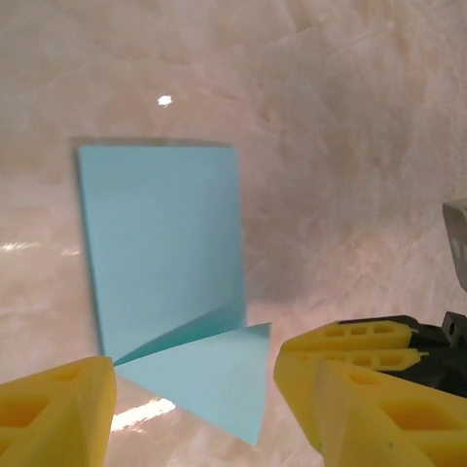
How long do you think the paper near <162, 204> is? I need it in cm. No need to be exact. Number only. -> 15
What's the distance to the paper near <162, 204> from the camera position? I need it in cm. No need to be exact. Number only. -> 20
